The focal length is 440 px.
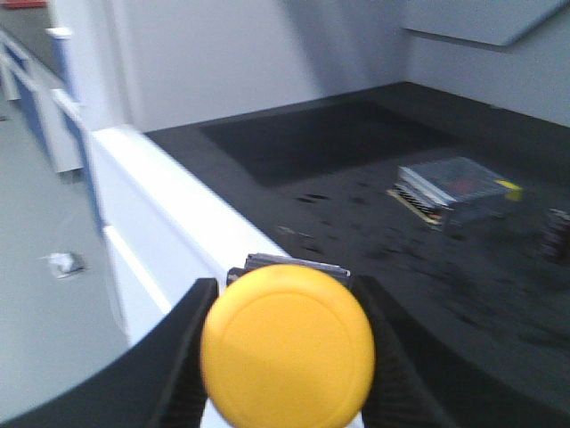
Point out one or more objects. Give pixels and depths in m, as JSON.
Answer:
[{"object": "yellow switch", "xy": [287, 342], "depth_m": 0.096}]

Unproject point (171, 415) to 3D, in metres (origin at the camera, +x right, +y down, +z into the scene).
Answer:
(-0.018, 0.035, 0.072)

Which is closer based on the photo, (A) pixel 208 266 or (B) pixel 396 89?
(A) pixel 208 266

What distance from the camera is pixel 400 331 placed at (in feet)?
0.288

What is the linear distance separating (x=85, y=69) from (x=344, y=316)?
72.2cm

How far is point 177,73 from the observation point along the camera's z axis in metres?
0.786

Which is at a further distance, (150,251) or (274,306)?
(150,251)

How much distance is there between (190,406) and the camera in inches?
3.40

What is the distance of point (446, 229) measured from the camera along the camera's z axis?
1.760ft

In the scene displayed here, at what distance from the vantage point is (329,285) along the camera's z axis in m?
0.101

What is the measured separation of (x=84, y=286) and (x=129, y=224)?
1127 millimetres

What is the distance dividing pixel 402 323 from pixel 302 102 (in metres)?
0.917

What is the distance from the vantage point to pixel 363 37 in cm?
104.2

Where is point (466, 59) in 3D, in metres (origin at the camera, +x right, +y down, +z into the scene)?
(0.431, -0.332, 1.049)

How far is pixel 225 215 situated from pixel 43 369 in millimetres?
1205

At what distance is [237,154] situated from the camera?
728 millimetres

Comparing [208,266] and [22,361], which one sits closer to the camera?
[208,266]

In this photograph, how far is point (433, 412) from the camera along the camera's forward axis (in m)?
0.062
